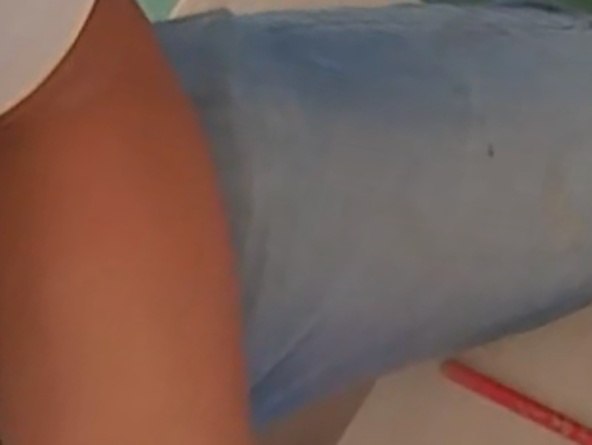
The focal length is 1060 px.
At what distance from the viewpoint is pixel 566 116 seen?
1.563 feet

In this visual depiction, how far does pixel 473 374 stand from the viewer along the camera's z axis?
60.2 cm

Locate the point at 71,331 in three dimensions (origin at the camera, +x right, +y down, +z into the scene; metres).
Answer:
(-0.067, 0.033, 0.340)

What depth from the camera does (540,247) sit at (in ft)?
1.574

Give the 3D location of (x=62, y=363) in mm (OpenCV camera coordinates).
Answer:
(-70, 43, 342)

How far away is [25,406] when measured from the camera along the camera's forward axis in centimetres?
35.5

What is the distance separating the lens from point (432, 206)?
0.464 m

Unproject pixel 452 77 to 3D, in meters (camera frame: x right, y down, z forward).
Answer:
(0.072, -0.067, 0.481)

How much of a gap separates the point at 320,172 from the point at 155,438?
0.513 ft

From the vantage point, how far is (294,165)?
45.7 centimetres

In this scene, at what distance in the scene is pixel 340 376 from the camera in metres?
0.523

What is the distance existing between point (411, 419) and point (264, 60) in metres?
0.238

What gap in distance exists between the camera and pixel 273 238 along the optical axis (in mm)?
448

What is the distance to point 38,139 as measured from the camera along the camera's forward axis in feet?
1.126
